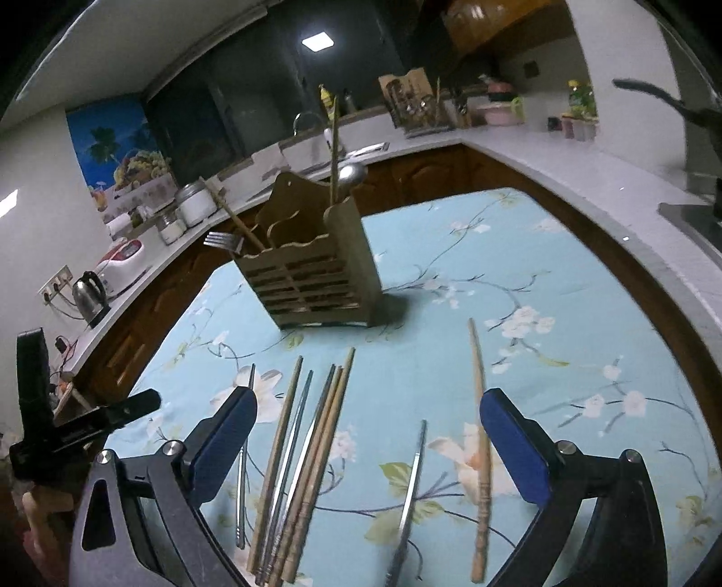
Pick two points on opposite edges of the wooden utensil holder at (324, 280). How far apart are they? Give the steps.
Real size ≈ 13.3 cm
Opposite edges: (290, 216), (325, 323)
Size in pixels = √((325 - 290)² + (323 - 216)²) = 113 px
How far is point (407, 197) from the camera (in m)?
1.22
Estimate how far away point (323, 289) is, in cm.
30.1
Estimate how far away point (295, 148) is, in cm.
158.0
